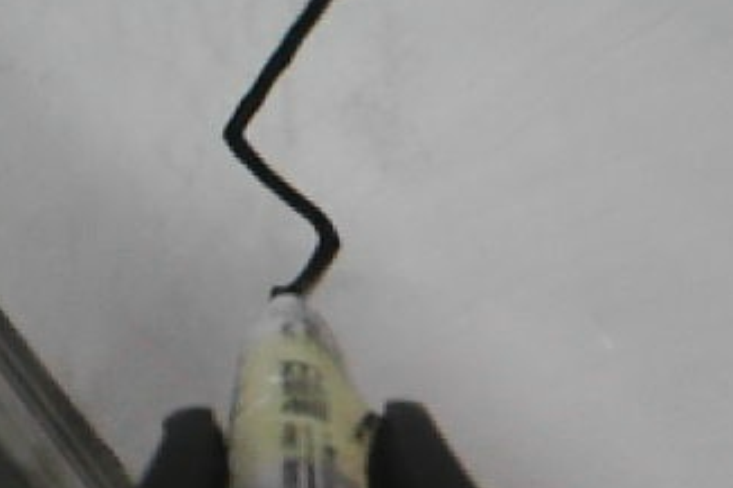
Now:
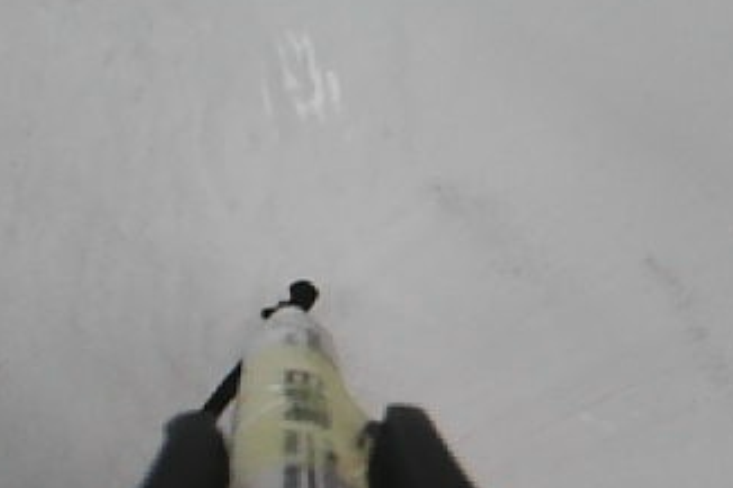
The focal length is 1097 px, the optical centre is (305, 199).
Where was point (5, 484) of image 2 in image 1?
[63, 189]
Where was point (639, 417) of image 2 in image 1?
[696, 31]
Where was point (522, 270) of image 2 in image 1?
out of view
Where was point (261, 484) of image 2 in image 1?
moved
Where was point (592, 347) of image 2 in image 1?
out of view
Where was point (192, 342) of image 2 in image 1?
[234, 26]
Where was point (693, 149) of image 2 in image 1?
out of view
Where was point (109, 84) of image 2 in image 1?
out of view
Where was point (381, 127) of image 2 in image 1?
out of view
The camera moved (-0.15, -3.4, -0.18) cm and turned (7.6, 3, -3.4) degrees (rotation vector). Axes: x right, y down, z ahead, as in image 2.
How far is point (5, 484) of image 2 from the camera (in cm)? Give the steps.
In image 1: (63, 189)
Lens distortion: small
Corrected for the turn = (63, 189) rotated by (-7.6, -3, 3.4) degrees = (-3, 320)
Disparity in y = 320 - 484 = -164 px
Pixels from centre = 320 - 199 = 121 px
Depth = (focal length × move down - pixels from centre × move ahead) / disparity = (1097 × (-3.4) - 121 × (-0.18)) / (-164) = (-3729.8 - (-21.78)) / (-164) = -3708.02 / (-164) = 22.6 cm
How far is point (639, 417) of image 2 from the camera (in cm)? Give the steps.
In image 1: (696, 31)
Lens distortion: small
Corrected for the turn = (696, 31) rotated by (-7.6, -3, 3.4) degrees = (634, 200)
Disparity in y = 200 - 417 = -217 px
Pixels from centre = 200 - 199 = 1 px
Depth = (focal length × move down - pixels from centre × move ahead) / disparity = (1097 × (-3.4) - 1 × (-0.18)) / (-217) = (-3729.8 - (-0.18)) / (-217) = -3729.62 / (-217) = 17.2 cm
